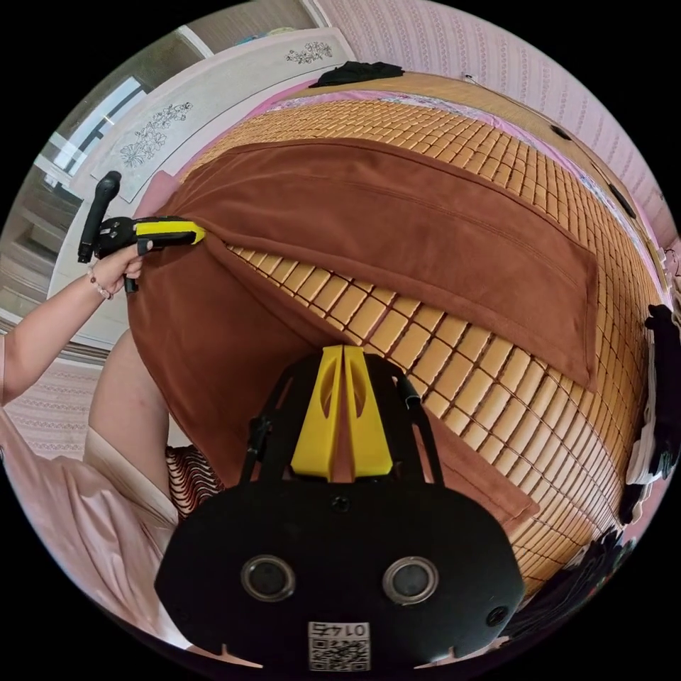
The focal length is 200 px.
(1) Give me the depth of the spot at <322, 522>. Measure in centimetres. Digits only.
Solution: 3.9
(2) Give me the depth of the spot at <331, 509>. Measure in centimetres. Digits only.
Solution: 4.2
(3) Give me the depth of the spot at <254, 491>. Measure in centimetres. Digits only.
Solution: 4.5
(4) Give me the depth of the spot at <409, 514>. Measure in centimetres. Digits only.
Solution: 4.0
